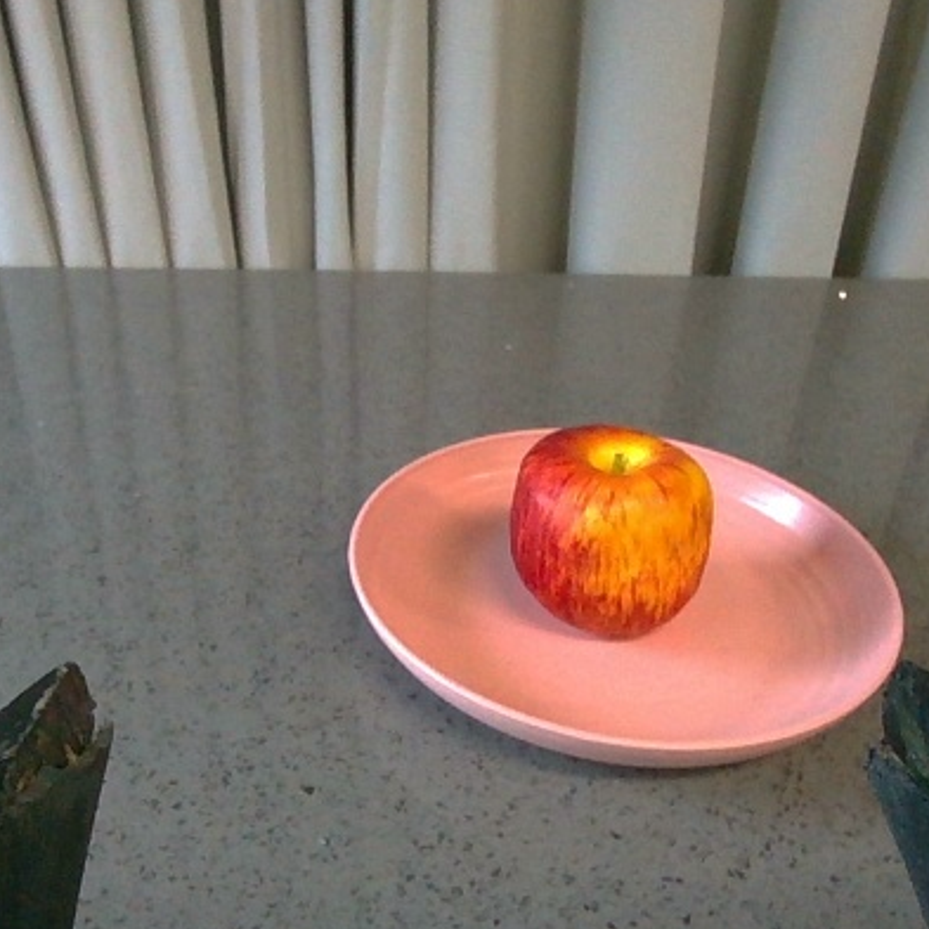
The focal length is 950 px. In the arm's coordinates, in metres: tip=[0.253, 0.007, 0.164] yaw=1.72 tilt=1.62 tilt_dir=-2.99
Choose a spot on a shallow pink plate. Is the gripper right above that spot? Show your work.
Shallow pink plate: pixel (767, 655)
Going straight down, the gripper lands: below the image
Error right in the image ≈ 0.128 m
Error up in the image ≈ 0.184 m
Image right, in the arm's axes = (cos(yaw), sin(yaw)) = (cos(1.72), sin(1.72)) = (-0.149, 0.989)
Image up, in the arm's axes = (-sin(yaw), cos(yaw)) = (-0.989, -0.149)
Move = error right × image right + error up × image up = 0.128 × (-0.149, 0.989) + 0.184 × (-0.989, -0.149) = (-0.201, 0.099) m
Target = tip + move = (0.253, 0.007) + (-0.201, 0.099) = (0.052, 0.106) m
Length of the move = √((-0.201)² + 0.099²) = 0.224 m
Lined up (within 0.02 m)? 0.224 ≥ 0.02, so no
